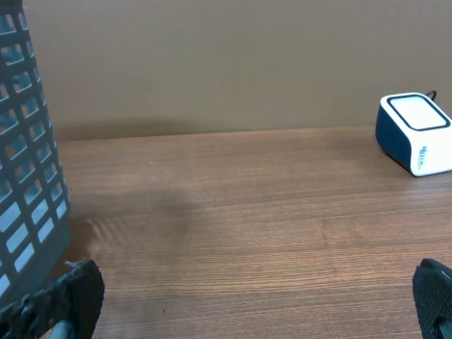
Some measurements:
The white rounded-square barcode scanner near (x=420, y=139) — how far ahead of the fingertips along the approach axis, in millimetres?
338 millimetres.
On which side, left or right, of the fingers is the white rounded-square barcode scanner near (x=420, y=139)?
Right, no doubt.
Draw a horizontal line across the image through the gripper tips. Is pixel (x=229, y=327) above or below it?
Pixel (x=229, y=327) appears below the gripper tips in the image.
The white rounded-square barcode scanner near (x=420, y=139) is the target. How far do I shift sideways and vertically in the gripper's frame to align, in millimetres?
Go 223 millimetres to the right and 86 millimetres down.
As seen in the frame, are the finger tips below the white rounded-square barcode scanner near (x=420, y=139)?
Yes.
